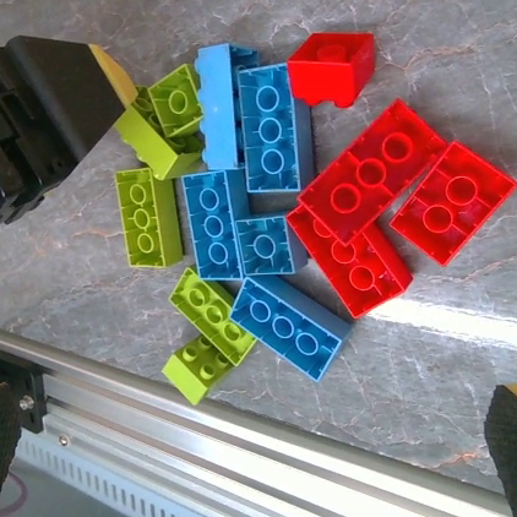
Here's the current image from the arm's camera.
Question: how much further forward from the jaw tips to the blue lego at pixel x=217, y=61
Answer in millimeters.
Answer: The blue lego at pixel x=217, y=61: 188mm.

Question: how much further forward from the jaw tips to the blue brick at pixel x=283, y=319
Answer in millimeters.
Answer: The blue brick at pixel x=283, y=319: 149mm.

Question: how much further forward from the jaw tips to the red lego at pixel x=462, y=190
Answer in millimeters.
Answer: The red lego at pixel x=462, y=190: 126mm.

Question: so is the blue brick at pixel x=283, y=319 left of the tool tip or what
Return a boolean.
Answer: false

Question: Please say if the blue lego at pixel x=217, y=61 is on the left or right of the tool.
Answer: Going by the photo, left.

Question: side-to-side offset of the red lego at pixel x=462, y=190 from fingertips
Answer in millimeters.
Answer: Just about 93mm right.

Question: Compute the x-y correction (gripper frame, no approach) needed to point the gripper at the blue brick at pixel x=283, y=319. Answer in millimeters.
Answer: It's 19mm right and 90mm down.

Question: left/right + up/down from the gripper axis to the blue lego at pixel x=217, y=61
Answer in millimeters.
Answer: It's 16mm left and 41mm up in the gripper's frame.

